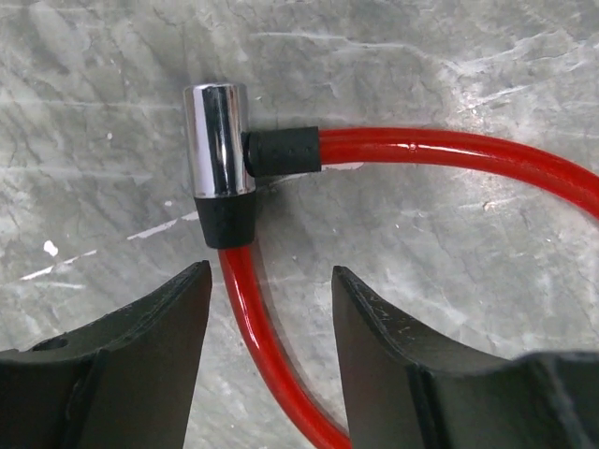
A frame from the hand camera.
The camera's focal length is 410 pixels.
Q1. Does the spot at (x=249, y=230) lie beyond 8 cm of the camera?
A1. yep

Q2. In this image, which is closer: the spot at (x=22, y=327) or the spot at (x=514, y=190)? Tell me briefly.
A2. The spot at (x=514, y=190) is the nearer one.

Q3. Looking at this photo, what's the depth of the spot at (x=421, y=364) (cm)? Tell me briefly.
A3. I'd say 6.4 cm.

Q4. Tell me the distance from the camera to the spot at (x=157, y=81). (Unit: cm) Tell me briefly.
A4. Roughly 15.9 cm from the viewpoint.

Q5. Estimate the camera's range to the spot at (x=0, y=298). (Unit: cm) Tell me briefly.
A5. The spot at (x=0, y=298) sits about 18.8 cm away.

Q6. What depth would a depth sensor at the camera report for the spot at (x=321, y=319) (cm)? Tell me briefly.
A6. I'd estimate 18.4 cm.

